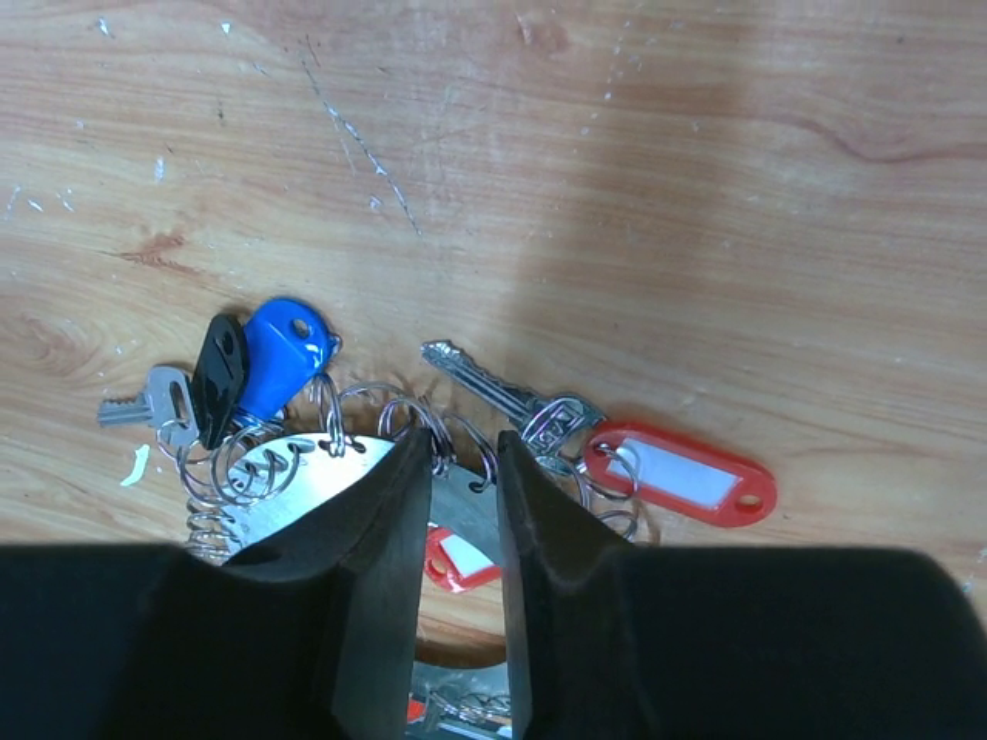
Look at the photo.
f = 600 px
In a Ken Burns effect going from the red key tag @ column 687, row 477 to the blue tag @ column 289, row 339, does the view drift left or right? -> left
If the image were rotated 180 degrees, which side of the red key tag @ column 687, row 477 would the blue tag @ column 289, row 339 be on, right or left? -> right
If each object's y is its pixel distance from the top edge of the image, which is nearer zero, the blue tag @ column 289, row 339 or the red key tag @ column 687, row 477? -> the blue tag
